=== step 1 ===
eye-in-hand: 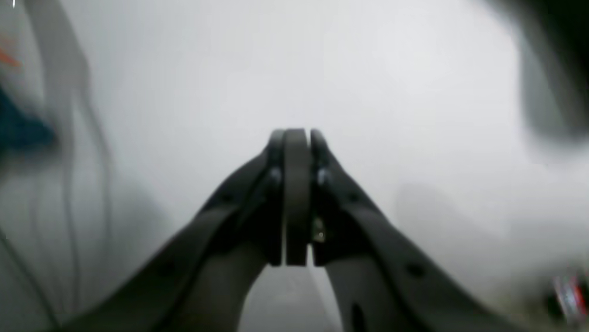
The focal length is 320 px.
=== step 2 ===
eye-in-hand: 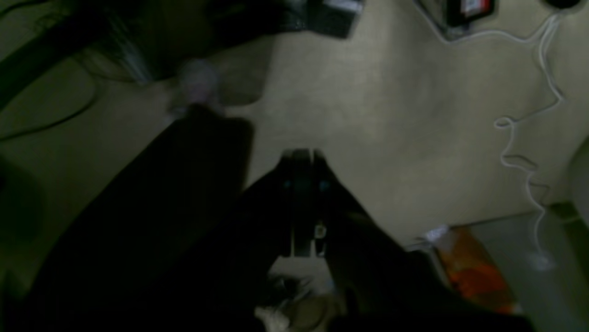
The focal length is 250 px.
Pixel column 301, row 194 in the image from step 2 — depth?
Roughly 9.0 cm
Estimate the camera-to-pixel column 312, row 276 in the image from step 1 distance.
Roughly 24.1 cm
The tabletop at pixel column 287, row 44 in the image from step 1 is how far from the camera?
Roughly 24.1 cm
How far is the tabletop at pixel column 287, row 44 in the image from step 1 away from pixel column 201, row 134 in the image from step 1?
Roughly 10.0 cm
